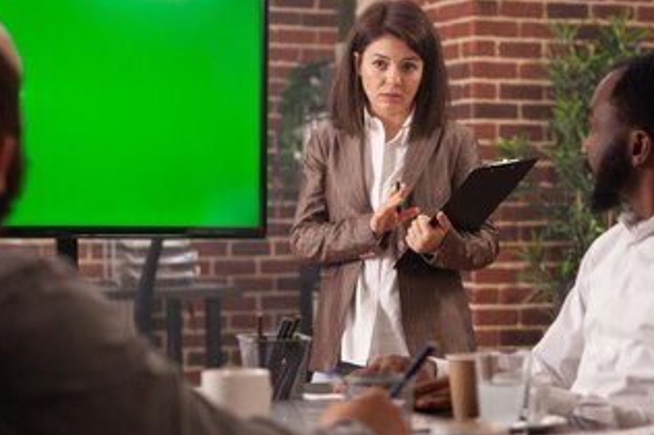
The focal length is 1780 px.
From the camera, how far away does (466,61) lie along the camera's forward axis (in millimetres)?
6779

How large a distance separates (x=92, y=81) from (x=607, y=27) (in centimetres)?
389

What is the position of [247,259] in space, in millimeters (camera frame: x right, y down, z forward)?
(-399, 213, 8975)

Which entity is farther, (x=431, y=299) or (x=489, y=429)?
(x=431, y=299)

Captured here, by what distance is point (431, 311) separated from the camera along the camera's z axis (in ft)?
13.6

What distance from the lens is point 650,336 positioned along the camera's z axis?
9.18ft

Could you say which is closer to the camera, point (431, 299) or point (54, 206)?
point (54, 206)

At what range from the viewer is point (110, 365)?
158 cm

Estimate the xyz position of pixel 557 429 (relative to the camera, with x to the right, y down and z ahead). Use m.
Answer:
(0.32, 0.29, 2.44)

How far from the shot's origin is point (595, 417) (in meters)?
2.54

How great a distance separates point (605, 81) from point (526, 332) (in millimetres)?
3970

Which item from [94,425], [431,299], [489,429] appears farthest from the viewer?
[431,299]

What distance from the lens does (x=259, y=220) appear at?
3388 mm

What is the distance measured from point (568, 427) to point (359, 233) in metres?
1.69

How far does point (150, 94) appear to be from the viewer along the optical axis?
333 cm

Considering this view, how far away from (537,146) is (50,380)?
539 centimetres

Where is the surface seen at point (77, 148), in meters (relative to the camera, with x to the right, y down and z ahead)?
(-0.45, -0.13, 3.26)

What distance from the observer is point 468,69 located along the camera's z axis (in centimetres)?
677

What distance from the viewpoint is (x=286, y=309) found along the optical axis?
29.7 ft

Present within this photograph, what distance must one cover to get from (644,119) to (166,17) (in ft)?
3.23

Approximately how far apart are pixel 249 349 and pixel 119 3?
968 mm

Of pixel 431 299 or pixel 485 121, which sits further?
pixel 485 121

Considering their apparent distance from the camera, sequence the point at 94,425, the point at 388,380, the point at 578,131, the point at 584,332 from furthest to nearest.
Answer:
the point at 578,131 > the point at 584,332 > the point at 388,380 > the point at 94,425
